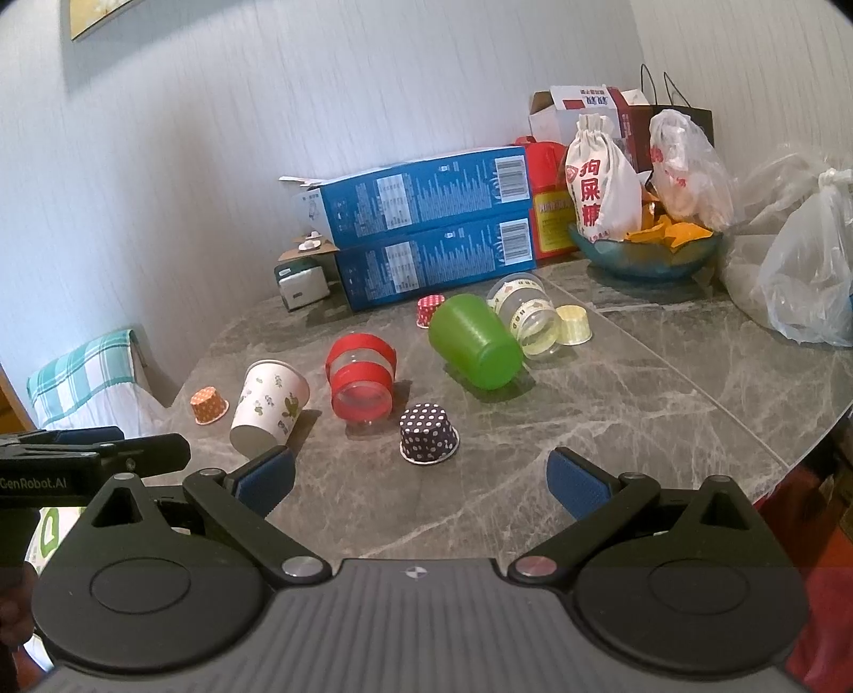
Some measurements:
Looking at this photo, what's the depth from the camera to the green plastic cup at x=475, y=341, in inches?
14.0 inches

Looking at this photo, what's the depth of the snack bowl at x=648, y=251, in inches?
16.8 inches

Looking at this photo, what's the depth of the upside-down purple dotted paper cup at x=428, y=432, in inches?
11.7 inches

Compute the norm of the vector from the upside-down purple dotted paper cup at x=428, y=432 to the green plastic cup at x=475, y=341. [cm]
10.0 centimeters

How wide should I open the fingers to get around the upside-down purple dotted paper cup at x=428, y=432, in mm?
48 millimeters

